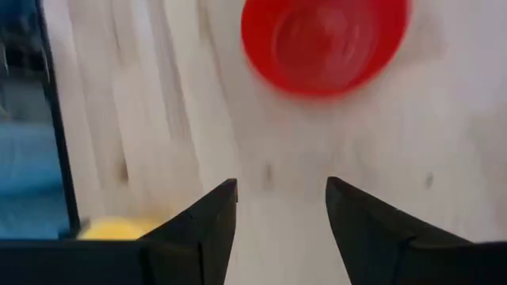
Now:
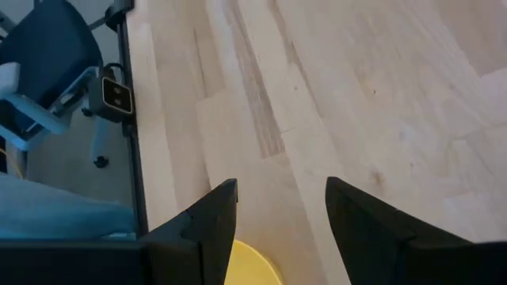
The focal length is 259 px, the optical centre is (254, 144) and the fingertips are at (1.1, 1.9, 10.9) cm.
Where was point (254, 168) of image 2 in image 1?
[164, 149]
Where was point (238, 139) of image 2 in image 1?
[151, 119]
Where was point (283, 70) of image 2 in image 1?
[195, 50]
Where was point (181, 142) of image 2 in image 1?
[99, 116]
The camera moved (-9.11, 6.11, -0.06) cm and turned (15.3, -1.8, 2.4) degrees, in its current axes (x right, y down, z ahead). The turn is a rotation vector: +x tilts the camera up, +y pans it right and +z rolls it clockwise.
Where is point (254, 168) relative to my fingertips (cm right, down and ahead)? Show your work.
Same point in image 1: (164, 149)
Lens distortion: small
With the camera's turn undone = (164, 149) rotated by (-15.3, 1.8, -2.4) degrees = (171, 224)
Parallax in x = 171 - 254 = -83 px
Pixels from centre = 171 - 254 = -83 px
Depth = (focal length * move right - pixels from centre * move ahead) / parallax = (259 * (-9.11) - (-83) * (-0.06)) / (-83) = (-2359.49 - 4.98) / (-83) = -2364.47 / (-83) = 28.5 cm
Right of the camera = (x - centre x) * depth / focal length = (254 - 254) * 28.5 / 259 = 0.0 cm
Down from the camera = (y - centre y) * depth / focal length = (168 - 144) * 28.5 / 259 = 2.6 cm
Offset = (right, down, depth) - fingertips = (0.0, 2.6, 28.5) - (1.1, 1.9, 10.9) = (-1.1, 0.7, 17.6) cm
Is that point where the fingertips would close? no
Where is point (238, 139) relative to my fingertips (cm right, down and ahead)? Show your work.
Same point in image 1: (151, 119)
Lens distortion: small
With the camera's turn undone = (151, 119) rotated by (-15.3, 1.8, -2.4) degrees = (160, 193)
Parallax in x = 160 - 238 = -78 px
Pixels from centre = 160 - 254 = -94 px
Depth = (focal length * move right - pixels from centre * move ahead) / parallax = (259 * (-9.11) - (-94) * (-0.06)) / (-78) = (-2359.49 - 5.64) / (-78) = -2365.13 / (-78) = 30.3 cm
Right of the camera = (x - centre x) * depth / focal length = (238 - 254) * 30.3 / 259 = -1.9 cm
Down from the camera = (y - centre y) * depth / focal length = (139 - 144) * 30.3 / 259 = -0.6 cm
Offset = (right, down, depth) - fingertips = (-1.9, -0.6, 30.3) - (1.1, 1.9, 10.9) = (-3.0, -2.5, 19.4) cm
Is that point where the fingertips would close? no
